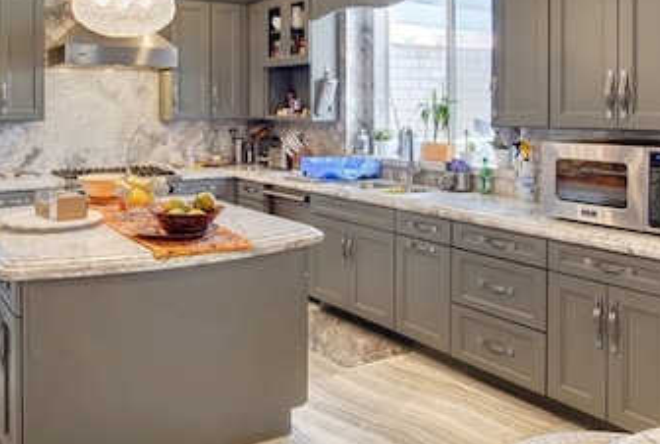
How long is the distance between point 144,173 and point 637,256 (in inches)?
143

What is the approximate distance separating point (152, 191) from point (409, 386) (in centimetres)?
165

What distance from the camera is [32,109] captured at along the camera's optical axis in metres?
4.88

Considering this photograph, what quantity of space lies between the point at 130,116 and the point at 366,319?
2.69 m

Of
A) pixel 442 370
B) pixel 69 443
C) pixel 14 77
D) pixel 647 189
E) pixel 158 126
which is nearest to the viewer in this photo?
pixel 69 443

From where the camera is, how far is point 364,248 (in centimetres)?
440

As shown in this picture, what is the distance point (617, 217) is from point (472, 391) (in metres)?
1.16

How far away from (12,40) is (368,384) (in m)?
3.45

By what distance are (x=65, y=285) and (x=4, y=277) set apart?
24 cm

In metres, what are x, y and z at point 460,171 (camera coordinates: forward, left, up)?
(4.46, -0.82, 0.33)

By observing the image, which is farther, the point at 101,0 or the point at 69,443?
the point at 101,0

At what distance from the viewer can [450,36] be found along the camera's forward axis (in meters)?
4.65

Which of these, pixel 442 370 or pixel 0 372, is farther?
pixel 442 370

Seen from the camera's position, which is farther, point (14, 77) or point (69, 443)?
point (14, 77)

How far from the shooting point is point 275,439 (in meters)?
3.02

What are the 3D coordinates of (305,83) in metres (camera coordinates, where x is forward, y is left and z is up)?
(5.76, 0.22, 1.19)

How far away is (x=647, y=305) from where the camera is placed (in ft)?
9.76

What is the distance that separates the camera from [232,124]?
625 centimetres

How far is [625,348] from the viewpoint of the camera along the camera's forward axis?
307 centimetres

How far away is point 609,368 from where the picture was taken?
123 inches

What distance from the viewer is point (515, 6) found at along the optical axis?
3.62 m

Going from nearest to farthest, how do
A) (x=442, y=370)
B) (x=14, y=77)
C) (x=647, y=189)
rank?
(x=647, y=189) → (x=442, y=370) → (x=14, y=77)

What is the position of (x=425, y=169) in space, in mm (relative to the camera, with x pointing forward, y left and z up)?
(4815, -646, 373)
